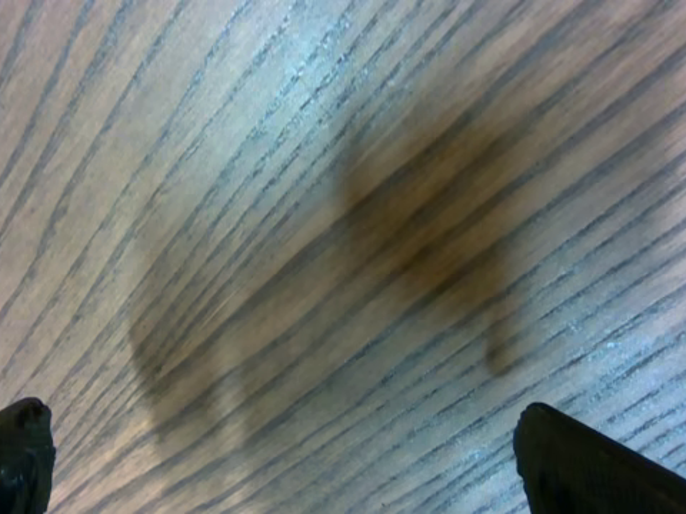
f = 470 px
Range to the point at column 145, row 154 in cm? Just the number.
10.9
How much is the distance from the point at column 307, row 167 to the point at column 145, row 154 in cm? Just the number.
4.1
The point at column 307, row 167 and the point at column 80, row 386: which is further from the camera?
point at column 80, row 386
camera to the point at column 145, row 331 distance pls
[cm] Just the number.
12.2
